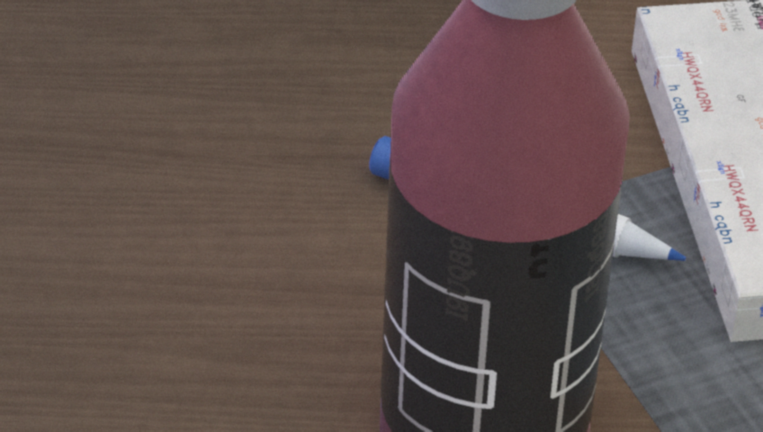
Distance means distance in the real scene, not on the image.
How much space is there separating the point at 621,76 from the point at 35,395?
0.805ft

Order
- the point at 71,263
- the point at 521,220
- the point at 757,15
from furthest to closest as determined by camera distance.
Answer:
1. the point at 757,15
2. the point at 71,263
3. the point at 521,220

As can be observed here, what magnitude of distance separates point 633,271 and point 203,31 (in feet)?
0.61

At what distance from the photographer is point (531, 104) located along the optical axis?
590mm

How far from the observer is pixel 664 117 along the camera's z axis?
0.80 meters

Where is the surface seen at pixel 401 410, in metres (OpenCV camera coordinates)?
(0.006, 0.056, 0.672)

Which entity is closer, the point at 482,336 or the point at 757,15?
the point at 482,336

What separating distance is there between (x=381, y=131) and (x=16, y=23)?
14.2 cm

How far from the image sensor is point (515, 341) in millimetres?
634

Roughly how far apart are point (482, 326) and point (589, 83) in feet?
0.25

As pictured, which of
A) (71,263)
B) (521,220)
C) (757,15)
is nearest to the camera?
(521,220)

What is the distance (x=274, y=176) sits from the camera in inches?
30.95

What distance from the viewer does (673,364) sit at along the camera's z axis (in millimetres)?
727

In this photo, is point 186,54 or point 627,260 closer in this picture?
point 627,260

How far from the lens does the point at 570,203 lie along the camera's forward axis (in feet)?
1.98

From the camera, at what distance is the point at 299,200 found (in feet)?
2.55

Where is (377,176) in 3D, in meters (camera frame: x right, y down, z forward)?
(-0.001, -0.013, 0.787)

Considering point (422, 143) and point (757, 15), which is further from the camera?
point (757, 15)

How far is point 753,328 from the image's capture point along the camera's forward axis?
2.398 ft

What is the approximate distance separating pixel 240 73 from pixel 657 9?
5.80 inches

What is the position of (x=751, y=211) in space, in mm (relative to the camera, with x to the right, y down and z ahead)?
(117, -1, 748)

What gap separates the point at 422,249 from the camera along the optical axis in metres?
0.62

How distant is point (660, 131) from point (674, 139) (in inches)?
0.72
